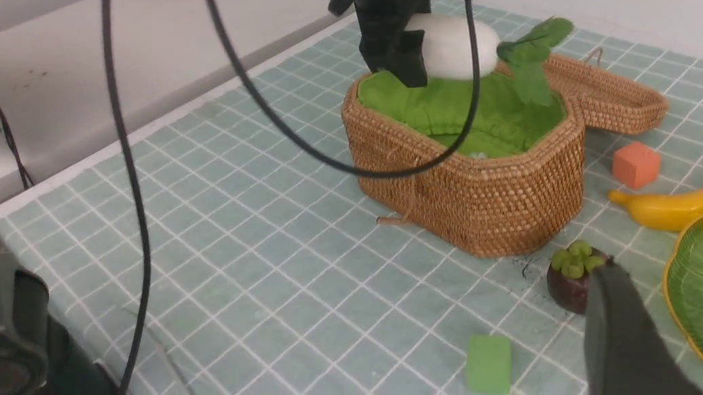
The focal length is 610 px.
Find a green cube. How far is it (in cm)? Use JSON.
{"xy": [488, 362], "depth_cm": 51.3}
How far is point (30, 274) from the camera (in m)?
0.52
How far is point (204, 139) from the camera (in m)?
0.89
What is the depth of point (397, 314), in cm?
59.8
